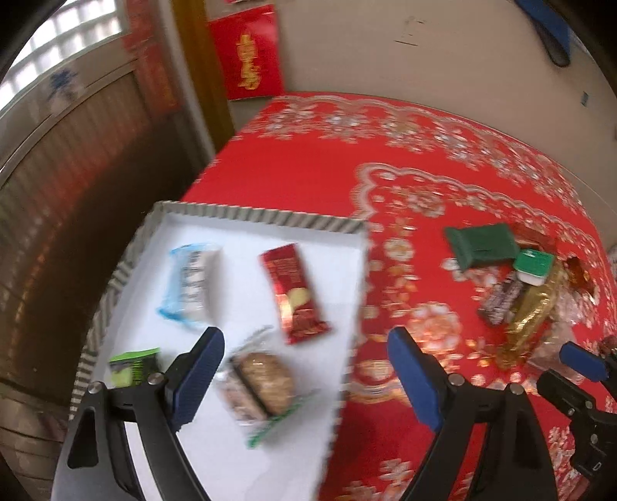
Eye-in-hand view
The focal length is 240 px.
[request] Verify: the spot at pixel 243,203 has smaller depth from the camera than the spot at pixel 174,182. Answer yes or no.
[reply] Yes.
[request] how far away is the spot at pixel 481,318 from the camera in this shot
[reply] 0.17 metres.
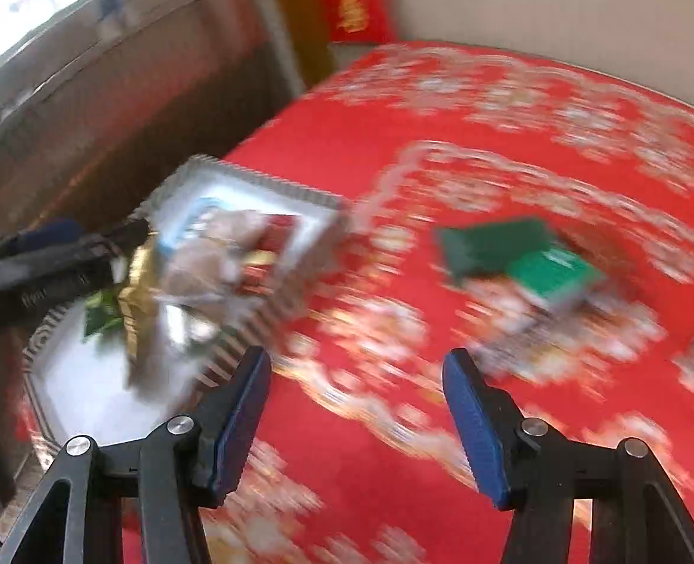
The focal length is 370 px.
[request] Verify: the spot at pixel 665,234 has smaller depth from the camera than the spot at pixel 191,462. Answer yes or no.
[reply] No.
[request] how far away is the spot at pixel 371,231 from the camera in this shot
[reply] 0.31 metres.
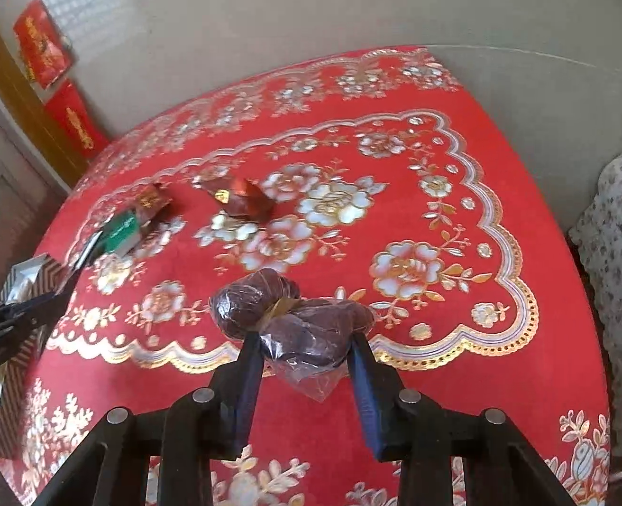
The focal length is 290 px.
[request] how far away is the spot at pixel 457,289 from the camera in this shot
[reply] 0.17 metres.
